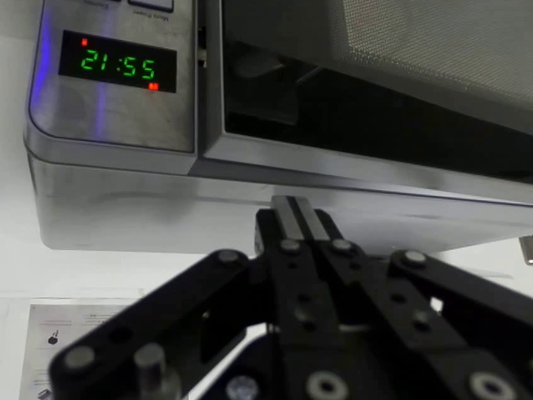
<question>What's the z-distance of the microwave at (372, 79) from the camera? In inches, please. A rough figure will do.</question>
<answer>approximately 9in</answer>
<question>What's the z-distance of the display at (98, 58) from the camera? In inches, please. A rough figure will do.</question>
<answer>approximately 8in</answer>
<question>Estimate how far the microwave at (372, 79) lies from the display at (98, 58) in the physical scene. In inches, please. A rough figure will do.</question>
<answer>approximately 6in</answer>
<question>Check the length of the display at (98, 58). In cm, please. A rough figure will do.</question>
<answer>approximately 5cm</answer>
